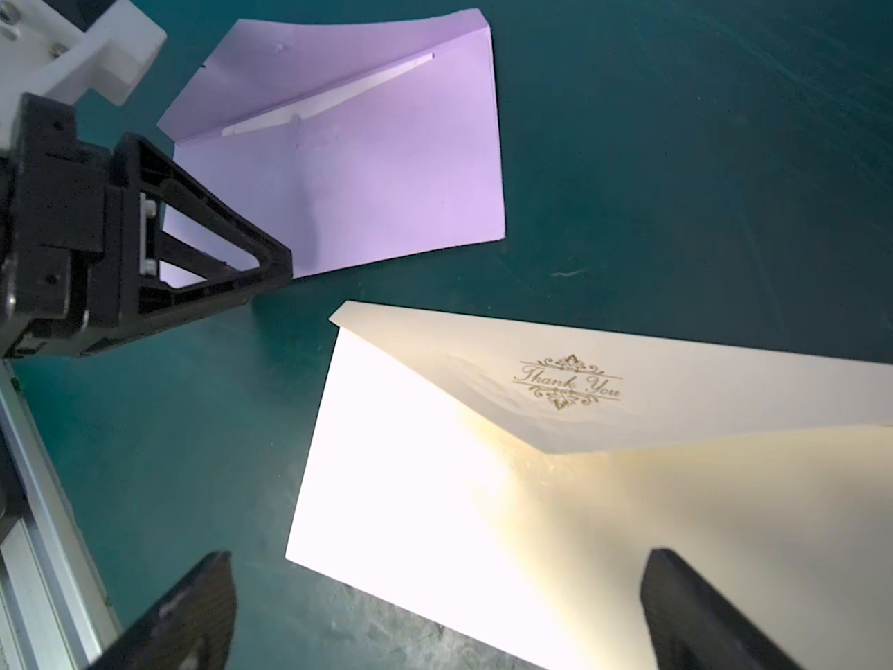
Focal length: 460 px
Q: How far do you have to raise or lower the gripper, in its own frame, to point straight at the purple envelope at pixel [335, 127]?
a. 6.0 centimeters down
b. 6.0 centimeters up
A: b. 6.0 centimeters up
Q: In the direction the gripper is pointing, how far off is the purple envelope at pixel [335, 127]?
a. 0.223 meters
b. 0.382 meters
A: a. 0.223 meters
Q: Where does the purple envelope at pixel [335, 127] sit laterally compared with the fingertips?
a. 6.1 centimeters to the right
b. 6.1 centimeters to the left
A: b. 6.1 centimeters to the left
